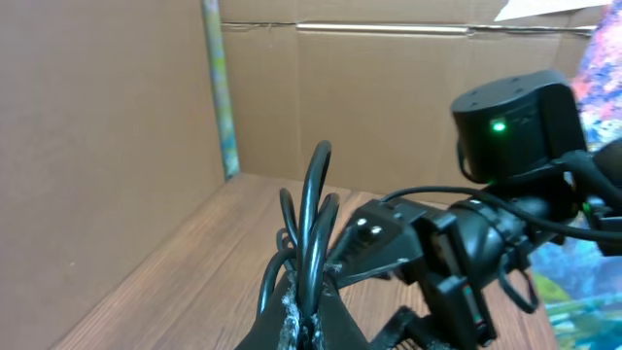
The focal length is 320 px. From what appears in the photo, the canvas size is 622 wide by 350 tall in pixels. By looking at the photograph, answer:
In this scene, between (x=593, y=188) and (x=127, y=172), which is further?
(x=127, y=172)

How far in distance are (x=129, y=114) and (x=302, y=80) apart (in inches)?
16.05

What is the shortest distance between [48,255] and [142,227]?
0.19 metres

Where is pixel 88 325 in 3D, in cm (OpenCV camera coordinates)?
(-39.9, 26.8, 55.9)

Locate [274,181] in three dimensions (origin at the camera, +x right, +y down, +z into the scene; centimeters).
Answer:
(-11.5, 1.8, 97.7)

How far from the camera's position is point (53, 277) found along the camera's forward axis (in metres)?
0.52

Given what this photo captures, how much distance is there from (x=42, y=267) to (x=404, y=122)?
77.0 cm

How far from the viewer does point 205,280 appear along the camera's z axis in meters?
0.65

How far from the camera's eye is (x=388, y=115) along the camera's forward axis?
787mm

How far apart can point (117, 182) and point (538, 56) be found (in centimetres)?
87.3

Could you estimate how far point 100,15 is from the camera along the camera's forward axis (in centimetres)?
52.3

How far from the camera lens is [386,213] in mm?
209

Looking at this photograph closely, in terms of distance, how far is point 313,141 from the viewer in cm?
89.1

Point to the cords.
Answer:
(313, 224)

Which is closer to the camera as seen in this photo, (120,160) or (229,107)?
(120,160)

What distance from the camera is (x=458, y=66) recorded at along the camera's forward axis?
686 mm

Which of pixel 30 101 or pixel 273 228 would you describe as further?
pixel 273 228

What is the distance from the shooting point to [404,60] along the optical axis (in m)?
0.71
